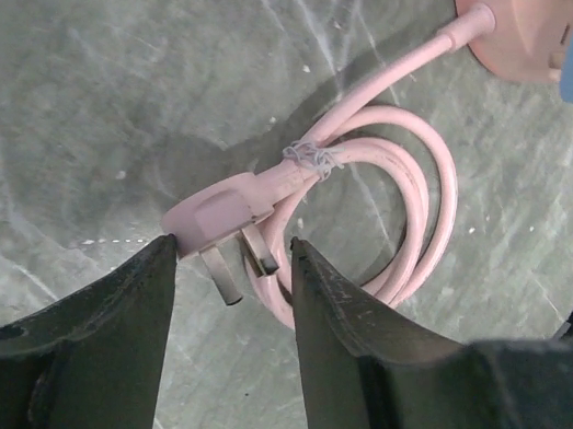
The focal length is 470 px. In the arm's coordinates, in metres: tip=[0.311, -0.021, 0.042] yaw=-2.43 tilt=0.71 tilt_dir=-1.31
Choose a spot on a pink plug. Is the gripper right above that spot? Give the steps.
Pink plug: at (222, 213)
Spot straight below the gripper: (205, 212)
Error right in the picture ≈ -0.005 m (measured in the arm's xy plane; from this camera angle, the point appears right of the landing spot)
Error up in the picture ≈ 0.011 m
Picture right, in the arm's axes = (cos(yaw), sin(yaw)) = (cos(-2.43), sin(-2.43)) = (-0.757, -0.653)
Picture up, in the arm's axes = (-sin(yaw), cos(yaw)) = (0.653, -0.757)
Move = error right · picture right + error up · picture up = -0.005 · (-0.757, -0.653) + 0.011 · (0.653, -0.757) = (0.011, -0.005) m
Target = tip + move = (0.311, -0.021) + (0.011, -0.005) = (0.322, -0.026) m
Distance to move = √(0.011² + (-0.005)²) = 0.012 m
Lined up (within 0.02 m)? 0.012 < 0.02, so yes
